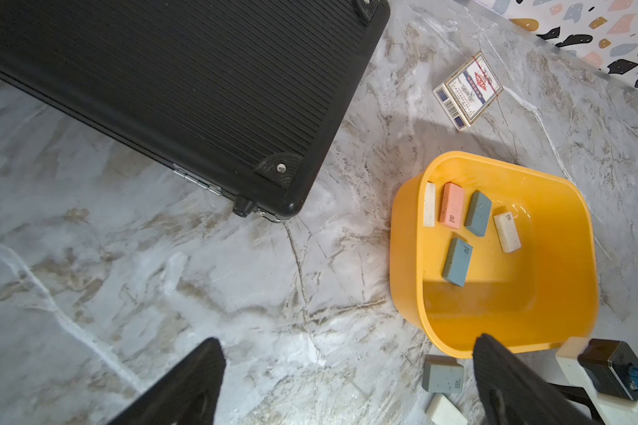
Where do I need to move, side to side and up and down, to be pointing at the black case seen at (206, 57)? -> left: 92 mm and up: 88 mm
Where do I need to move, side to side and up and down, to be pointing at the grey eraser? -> right: 94 mm and down: 175 mm
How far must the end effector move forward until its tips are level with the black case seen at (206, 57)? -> 128 mm
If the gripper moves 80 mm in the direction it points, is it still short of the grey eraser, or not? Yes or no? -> yes
